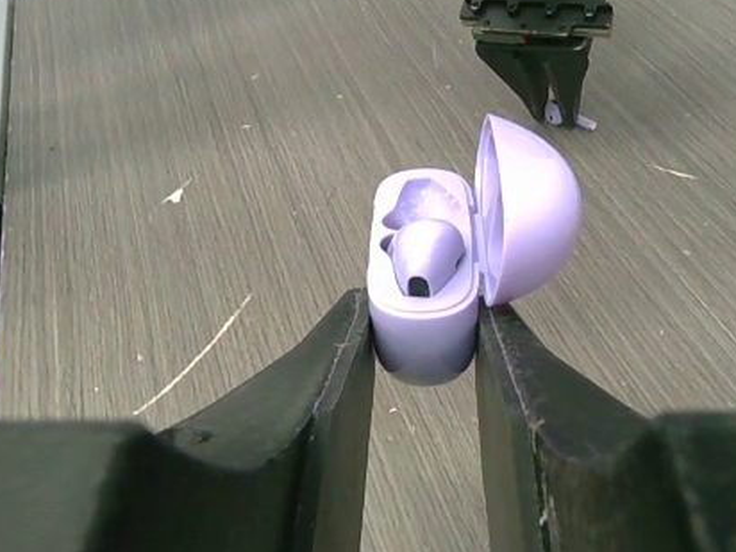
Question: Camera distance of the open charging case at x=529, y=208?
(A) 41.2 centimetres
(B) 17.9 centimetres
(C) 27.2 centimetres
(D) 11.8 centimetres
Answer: D

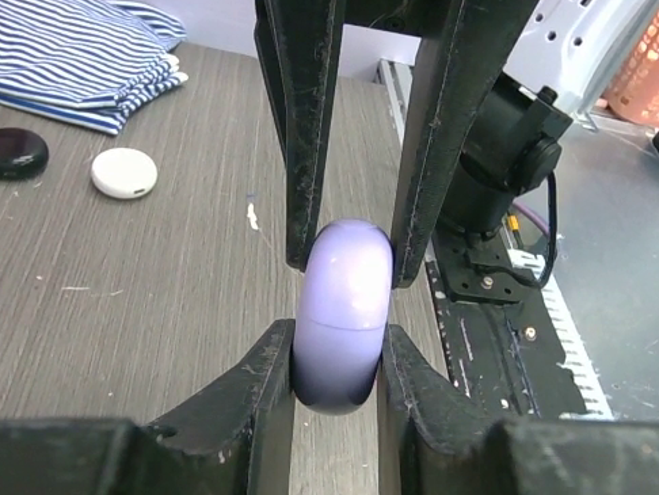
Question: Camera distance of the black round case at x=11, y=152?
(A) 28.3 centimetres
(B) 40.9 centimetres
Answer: B

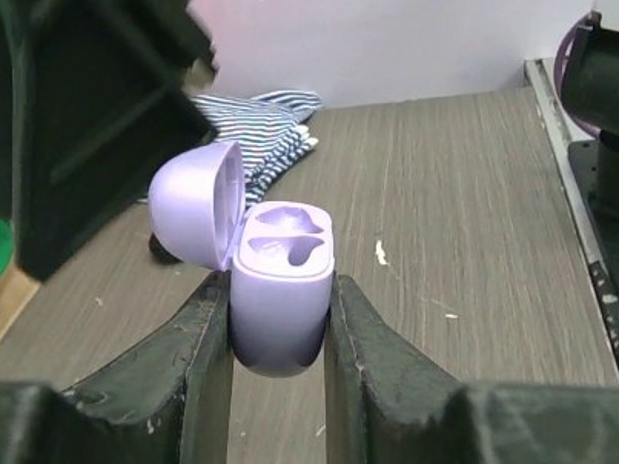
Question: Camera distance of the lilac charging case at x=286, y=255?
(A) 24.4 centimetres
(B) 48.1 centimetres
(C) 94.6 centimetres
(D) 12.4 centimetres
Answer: D

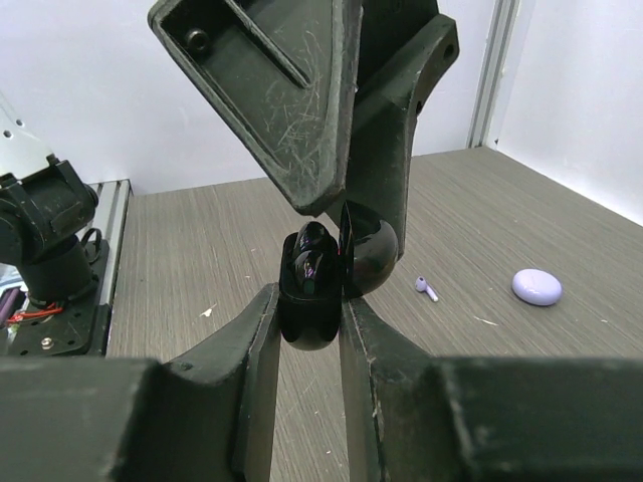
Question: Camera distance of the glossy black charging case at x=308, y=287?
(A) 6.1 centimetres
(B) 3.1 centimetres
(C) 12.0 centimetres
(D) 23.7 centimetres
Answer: C

